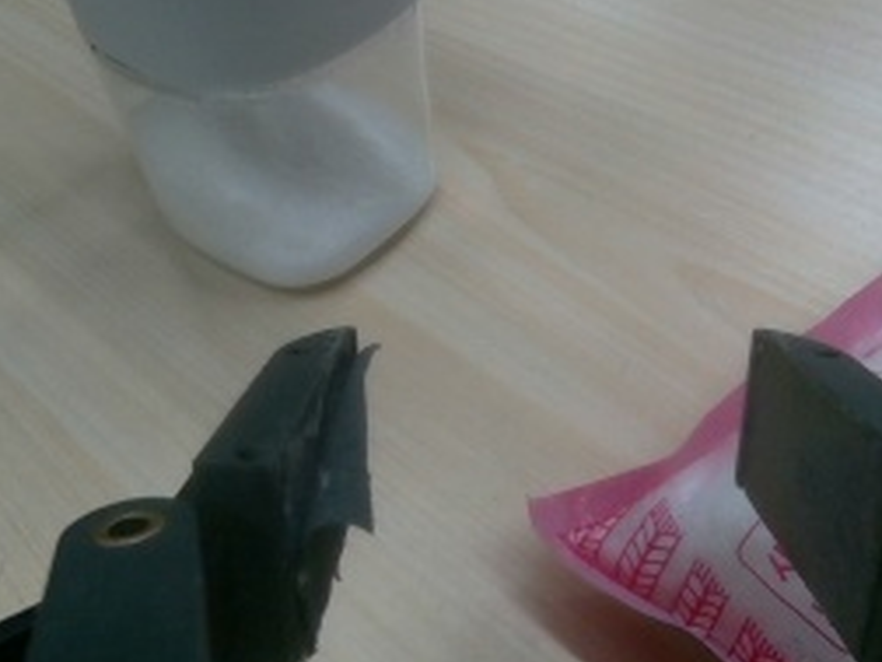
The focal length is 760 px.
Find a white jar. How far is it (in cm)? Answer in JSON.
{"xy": [250, 8], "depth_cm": 15.0}
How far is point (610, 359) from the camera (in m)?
0.200
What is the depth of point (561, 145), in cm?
25.7
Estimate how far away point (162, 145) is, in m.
0.190
